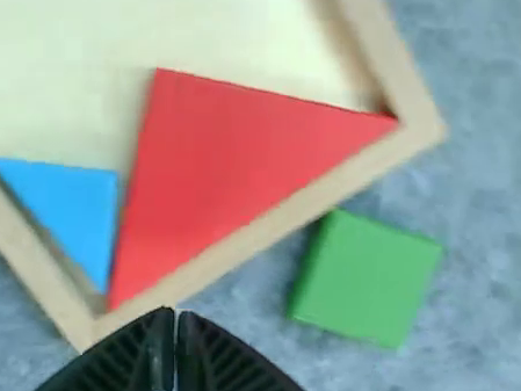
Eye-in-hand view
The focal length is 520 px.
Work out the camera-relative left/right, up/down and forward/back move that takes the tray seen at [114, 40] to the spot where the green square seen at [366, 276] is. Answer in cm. 7.1 cm to the right, 6.5 cm down, 1.0 cm forward.
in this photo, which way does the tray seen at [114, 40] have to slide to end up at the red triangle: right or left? Right.
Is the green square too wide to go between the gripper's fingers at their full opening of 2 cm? Yes.
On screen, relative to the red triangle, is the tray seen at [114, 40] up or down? Up.
